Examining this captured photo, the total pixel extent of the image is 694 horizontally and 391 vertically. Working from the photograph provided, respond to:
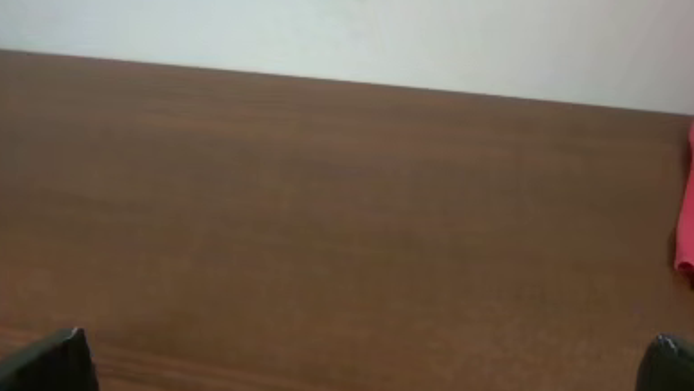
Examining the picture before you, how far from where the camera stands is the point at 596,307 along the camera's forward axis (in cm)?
35.0

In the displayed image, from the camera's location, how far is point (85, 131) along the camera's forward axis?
50.8 cm

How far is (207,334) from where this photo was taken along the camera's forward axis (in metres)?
0.325

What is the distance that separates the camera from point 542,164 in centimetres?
49.1

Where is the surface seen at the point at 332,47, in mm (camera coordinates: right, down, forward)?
(-15, -157, 608)

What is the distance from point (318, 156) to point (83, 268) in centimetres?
19.8

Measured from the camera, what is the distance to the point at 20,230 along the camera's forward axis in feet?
1.291

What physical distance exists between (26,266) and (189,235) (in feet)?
0.320

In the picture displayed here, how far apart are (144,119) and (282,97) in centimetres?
13.2

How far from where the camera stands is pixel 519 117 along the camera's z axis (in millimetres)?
563

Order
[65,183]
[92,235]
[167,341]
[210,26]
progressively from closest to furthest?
[167,341], [92,235], [65,183], [210,26]

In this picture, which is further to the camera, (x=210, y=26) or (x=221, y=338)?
(x=210, y=26)

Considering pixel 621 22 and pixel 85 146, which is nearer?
pixel 85 146

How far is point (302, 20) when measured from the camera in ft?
1.958

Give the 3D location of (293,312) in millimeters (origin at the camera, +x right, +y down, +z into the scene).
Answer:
(-30, 66, 340)

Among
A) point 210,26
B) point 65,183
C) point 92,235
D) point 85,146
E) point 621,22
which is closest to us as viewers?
point 92,235

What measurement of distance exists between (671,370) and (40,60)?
2.287 feet

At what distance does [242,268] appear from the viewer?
14.63 inches

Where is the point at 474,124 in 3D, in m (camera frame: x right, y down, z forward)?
(0.121, -0.067, 0.544)

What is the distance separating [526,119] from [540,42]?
84 millimetres

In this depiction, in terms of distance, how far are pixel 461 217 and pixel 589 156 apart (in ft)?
0.527

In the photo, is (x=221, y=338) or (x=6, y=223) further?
(x=6, y=223)

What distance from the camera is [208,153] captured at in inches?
19.13
